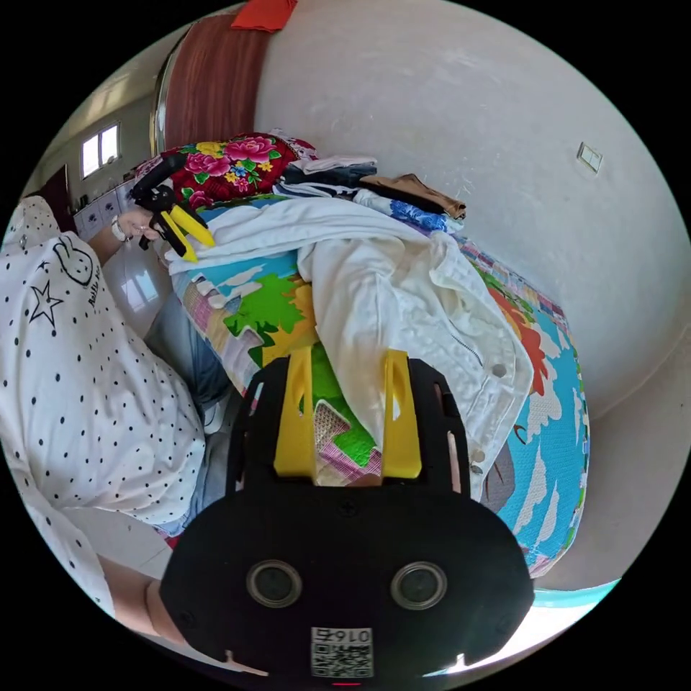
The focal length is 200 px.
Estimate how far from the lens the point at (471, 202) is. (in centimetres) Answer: Its depth is about 84.5 cm.
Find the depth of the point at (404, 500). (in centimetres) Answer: That's 4.6 cm.
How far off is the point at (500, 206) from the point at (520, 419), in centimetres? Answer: The distance is about 115.2 cm.
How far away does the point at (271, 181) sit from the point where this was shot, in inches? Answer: About 36.2 in from the camera.
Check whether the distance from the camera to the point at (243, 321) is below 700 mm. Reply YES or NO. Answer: YES
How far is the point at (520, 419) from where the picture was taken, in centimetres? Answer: It's roughly 30.9 cm from the lens.
